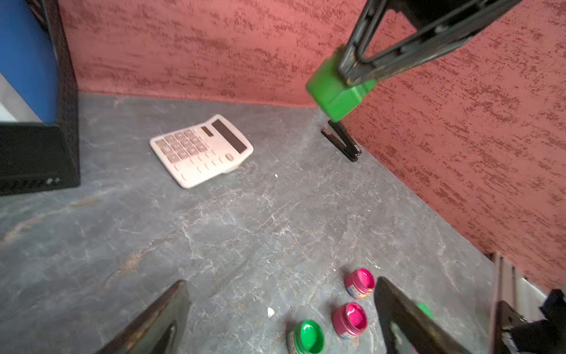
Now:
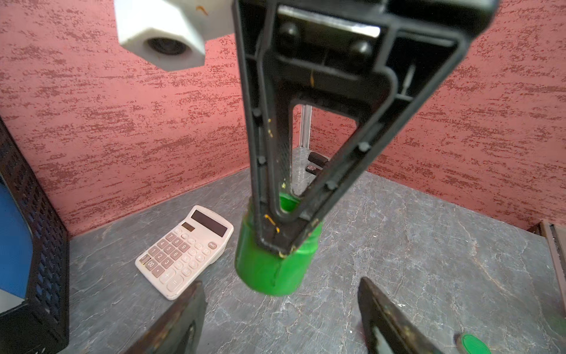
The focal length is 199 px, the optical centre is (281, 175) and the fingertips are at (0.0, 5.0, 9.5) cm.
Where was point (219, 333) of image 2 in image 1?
[225, 229]
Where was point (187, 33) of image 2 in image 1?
out of view
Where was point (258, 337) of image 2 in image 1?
[259, 245]
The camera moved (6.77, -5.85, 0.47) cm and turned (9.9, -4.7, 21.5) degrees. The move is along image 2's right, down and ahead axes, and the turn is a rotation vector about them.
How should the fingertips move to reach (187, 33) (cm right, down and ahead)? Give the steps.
Same point in image 1: out of view, so can't triangulate
Depth by eye: about 9.5 cm
Right of the camera: about -4.4 cm
Down from the camera: about -6.3 cm
From the fingertips = (right, down, depth) - fingertips = (-4.4, -6.3, 9.5) - (0.0, 5.0, 9.5) = (-4.4, -11.3, 0.0) cm
Between the fingers? no
